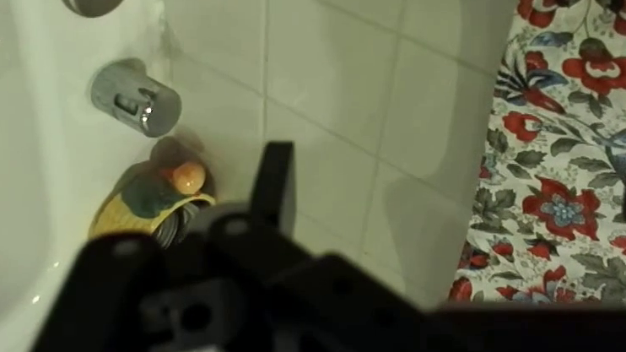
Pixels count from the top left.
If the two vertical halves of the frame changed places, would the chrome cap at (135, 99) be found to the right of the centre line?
yes
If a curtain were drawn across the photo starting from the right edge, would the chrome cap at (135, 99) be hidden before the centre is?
no
